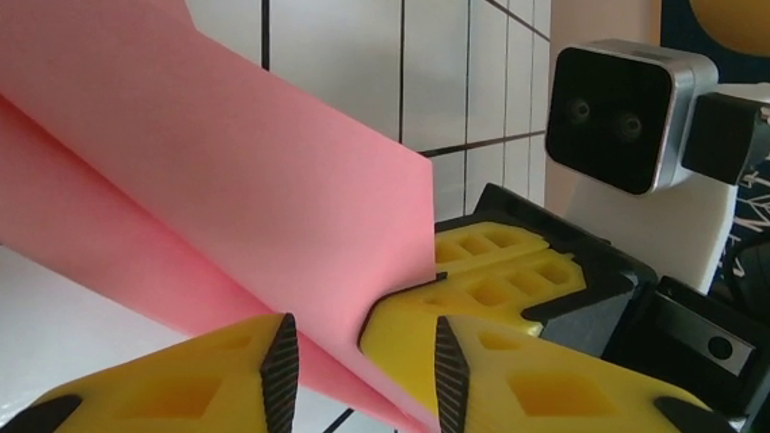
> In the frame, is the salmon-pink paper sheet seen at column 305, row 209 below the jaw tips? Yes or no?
No.
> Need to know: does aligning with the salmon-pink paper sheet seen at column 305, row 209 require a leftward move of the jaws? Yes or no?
yes
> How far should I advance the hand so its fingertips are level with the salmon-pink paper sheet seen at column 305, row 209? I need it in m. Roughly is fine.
Close to 0.03 meters.
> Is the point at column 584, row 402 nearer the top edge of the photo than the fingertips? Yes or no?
No.
